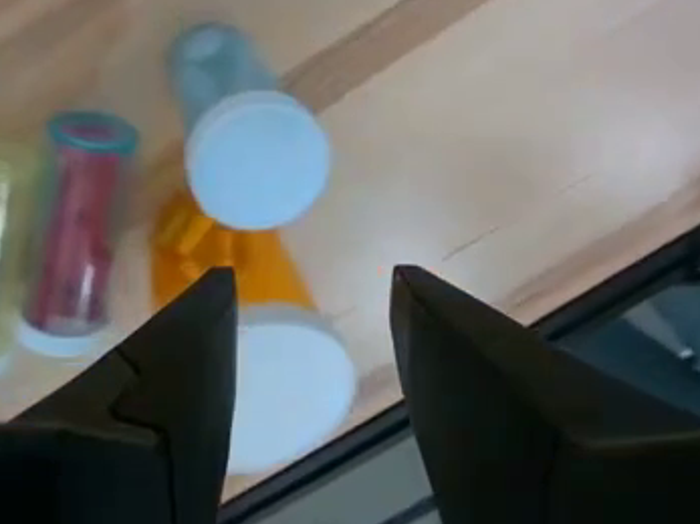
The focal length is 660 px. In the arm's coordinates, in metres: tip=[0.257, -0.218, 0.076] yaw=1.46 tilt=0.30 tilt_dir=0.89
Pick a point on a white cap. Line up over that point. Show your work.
White cap: pixel (295, 381)
Going straight down, the gripper lands at: (284, 240)
Gap right in the image ~ 0.002 m
Gap up in the image ~ -0.037 m
Image right, in the arm's axes = (cos(yaw), sin(yaw)) = (cos(1.46), sin(1.46)) = (0.111, 0.994)
Image up, in the arm's axes = (-sin(yaw), cos(yaw)) = (-0.994, 0.111)
Move = gap right * image right + gap up * image up = 0.002 * (0.111, 0.994) + (-0.037) * (-0.994, 0.111) = (0.037, -0.002) m
New position = tip + move = (0.257, -0.218) + (0.037, -0.002) = (0.294, -0.220) m
Length of the move = sqrt(0.037**2 + (-0.002)**2) = 0.037 m
Lined up before the move (within 0.02 m)? 0.037 >= 0.02, so no
